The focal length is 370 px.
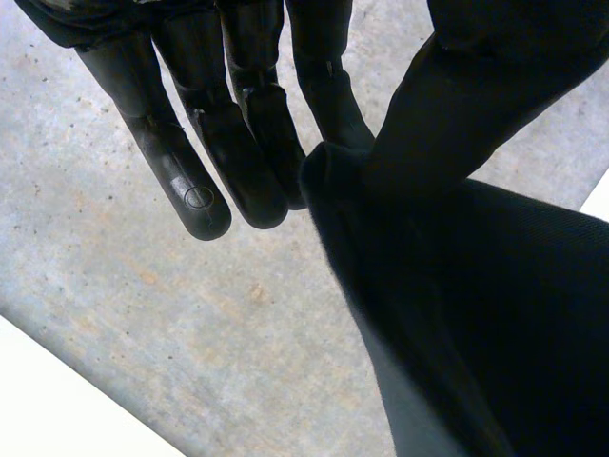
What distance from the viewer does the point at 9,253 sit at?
2.338 ft

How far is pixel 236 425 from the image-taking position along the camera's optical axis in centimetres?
70.5

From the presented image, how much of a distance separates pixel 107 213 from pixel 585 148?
0.95 metres

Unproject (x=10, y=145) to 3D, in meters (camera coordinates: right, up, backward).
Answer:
(-0.572, 0.168, -0.719)

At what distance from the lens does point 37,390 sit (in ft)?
2.05

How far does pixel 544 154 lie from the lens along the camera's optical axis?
0.73m

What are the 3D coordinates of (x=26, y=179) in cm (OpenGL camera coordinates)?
(-54.2, 10.1, -71.8)

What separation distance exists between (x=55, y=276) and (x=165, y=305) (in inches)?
8.61

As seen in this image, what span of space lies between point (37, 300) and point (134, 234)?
22.4 cm

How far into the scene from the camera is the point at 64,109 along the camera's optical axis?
722 mm

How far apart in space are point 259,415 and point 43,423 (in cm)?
35.2

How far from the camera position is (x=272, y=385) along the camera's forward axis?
70.8cm

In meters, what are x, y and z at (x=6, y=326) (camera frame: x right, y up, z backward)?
(-0.561, -0.177, -0.694)

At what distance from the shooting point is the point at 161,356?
2.324ft

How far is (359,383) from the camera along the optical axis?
2.329 feet

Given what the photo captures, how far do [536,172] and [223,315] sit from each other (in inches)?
26.43

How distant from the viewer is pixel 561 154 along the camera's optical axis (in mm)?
732

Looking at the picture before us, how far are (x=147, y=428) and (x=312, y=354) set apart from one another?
1.104 ft
